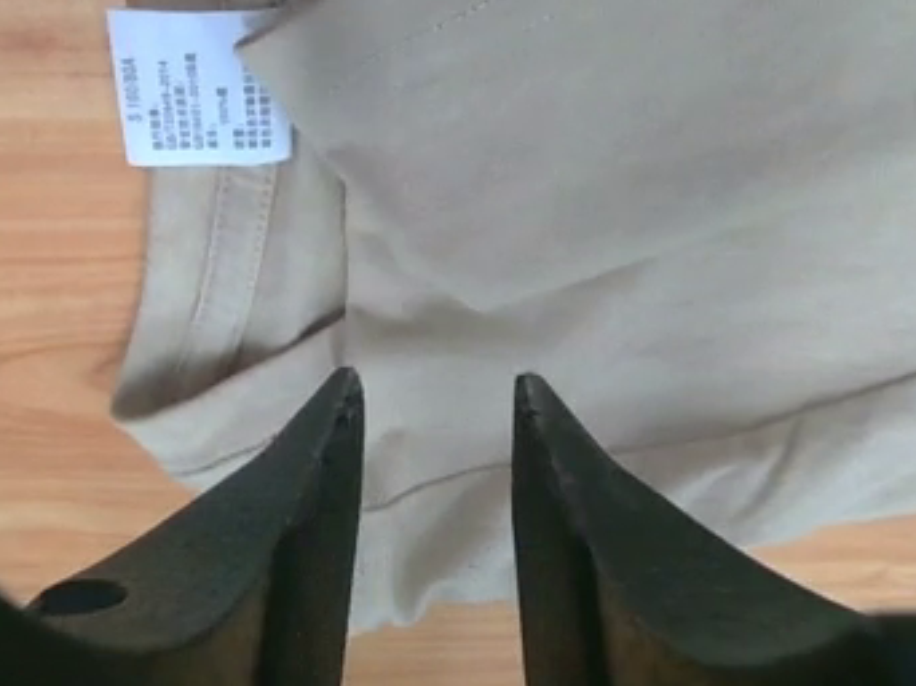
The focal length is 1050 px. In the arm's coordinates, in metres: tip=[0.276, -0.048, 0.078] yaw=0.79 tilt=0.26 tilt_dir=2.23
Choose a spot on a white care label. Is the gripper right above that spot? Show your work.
White care label: pixel (191, 100)
Where the gripper would land: (427, 172)
Offset right in the picture ≈ -0.042 m
Offset up in the picture ≈ 0.017 m
Picture right, in the arm's axes = (cos(yaw), sin(yaw)) = (cos(0.79), sin(0.79)) = (0.704, 0.710)
Picture up, in the arm's axes = (-sin(yaw), cos(yaw)) = (-0.710, 0.704)
Move = offset right * picture right + offset up * picture up = -0.042 * (0.704, 0.710) + 0.017 * (-0.710, 0.704) = (-0.042, -0.018) m
Target = tip + move = (0.276, -0.048) + (-0.042, -0.018) = (0.234, -0.066) m
Length of the move = sqrt((-0.042)^2 + (-0.018)^2) = 0.046 m
Lined up (within 0.02 m)? 0.046 >= 0.02, so no
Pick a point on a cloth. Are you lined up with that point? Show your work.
Cloth: pixel (775, 60)
Where the gripper would land: (427, 172)
Offset right in the picture ≈ 0.062 m
Offset up in the picture ≈ 0.024 m
Picture right, in the arm's axes = (cos(yaw), sin(yaw)) = (cos(0.79), sin(0.79)) = (0.704, 0.710)
Picture up, in the arm's axes = (-sin(yaw), cos(yaw)) = (-0.710, 0.704)
Move = offset right * picture right + offset up * picture up = 0.062 * (0.704, 0.710) + 0.024 * (-0.710, 0.704) = (0.027, 0.061) m
Target = tip + move = (0.276, -0.048) + (0.027, 0.061) = (0.303, 0.013) m
Length of the move = sqrt(0.027^2 + 0.061^2) = 0.067 m
Lined up (within 0.02 m)? 0.067 >= 0.02, so no
